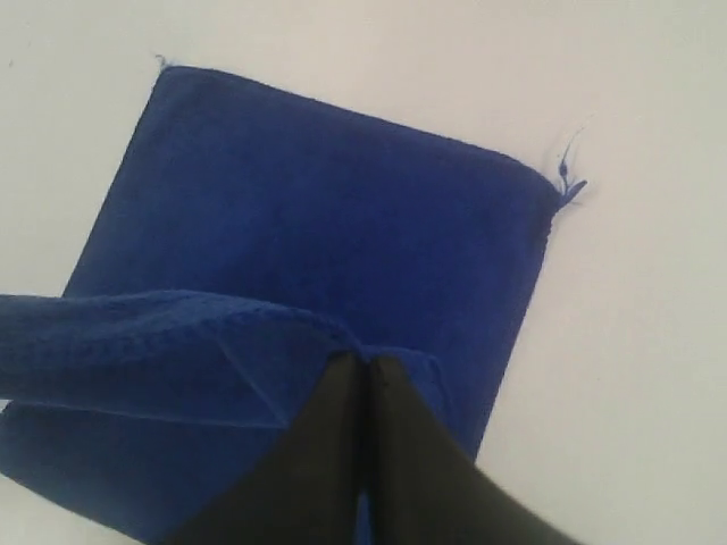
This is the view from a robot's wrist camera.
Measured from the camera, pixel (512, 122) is 36 cm away.
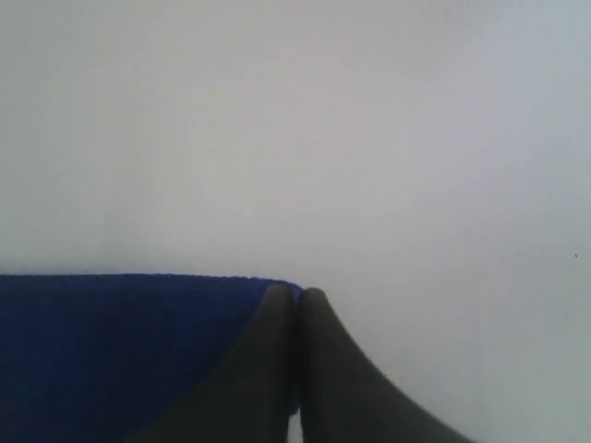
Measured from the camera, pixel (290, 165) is 22 cm away.
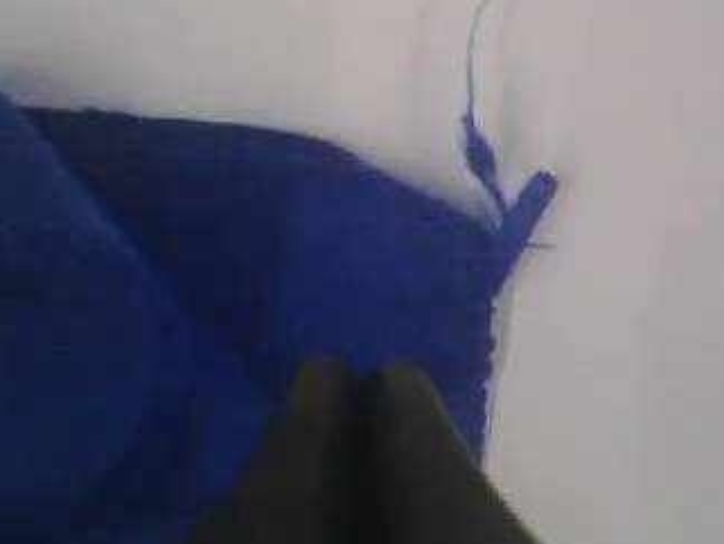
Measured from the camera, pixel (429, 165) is 20 cm away.
